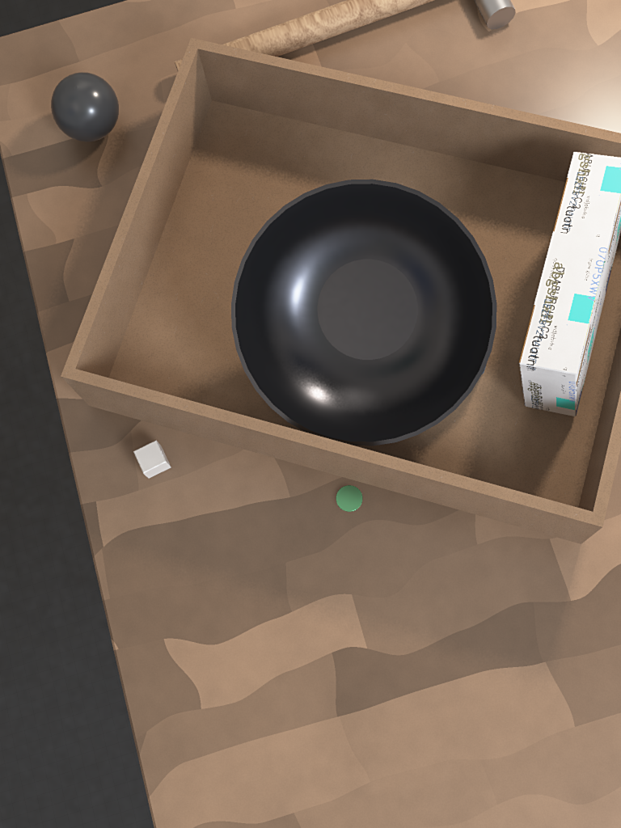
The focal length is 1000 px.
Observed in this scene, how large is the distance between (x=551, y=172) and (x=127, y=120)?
36.9cm

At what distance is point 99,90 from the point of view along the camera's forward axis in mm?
829

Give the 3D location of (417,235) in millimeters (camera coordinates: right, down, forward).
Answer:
(78, -130, 728)

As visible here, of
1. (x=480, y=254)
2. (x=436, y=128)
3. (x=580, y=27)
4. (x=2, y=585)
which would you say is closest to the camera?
(x=480, y=254)

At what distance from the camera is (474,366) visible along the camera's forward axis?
71.2 centimetres

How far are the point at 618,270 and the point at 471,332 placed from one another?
0.165 m

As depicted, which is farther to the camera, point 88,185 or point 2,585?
point 2,585

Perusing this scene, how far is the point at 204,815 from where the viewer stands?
28.06 inches

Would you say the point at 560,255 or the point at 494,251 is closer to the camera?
the point at 560,255

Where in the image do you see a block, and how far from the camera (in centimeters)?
[152, 459], 76.9 centimeters

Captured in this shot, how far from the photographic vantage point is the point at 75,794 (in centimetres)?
144.6

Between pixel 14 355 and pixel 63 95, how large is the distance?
88.3 cm

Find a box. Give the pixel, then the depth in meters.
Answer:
(572,285), 0.704 meters

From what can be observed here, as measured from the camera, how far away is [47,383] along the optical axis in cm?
162.7

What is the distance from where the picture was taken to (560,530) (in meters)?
0.727

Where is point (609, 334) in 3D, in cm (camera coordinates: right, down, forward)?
(23.7, -6.3, 79.1)

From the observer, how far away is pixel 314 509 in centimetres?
77.0

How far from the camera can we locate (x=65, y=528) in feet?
5.110

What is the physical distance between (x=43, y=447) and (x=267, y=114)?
886mm
